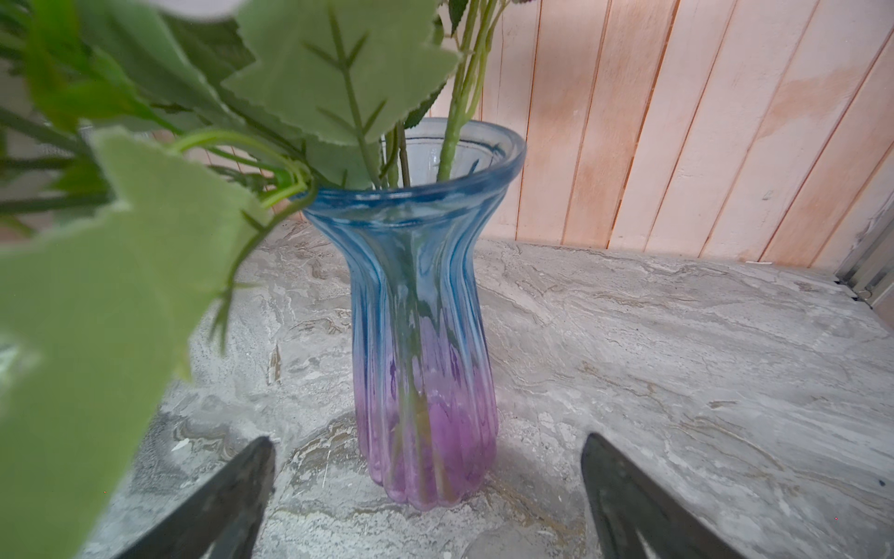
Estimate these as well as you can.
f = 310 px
The approach-axis offset between the TCP and the vase @ column 420, row 315 is 2.4 in.
The gripper is lined up with the vase @ column 420, row 315 once it moves 0.0 in to the left and 0.2 in up.
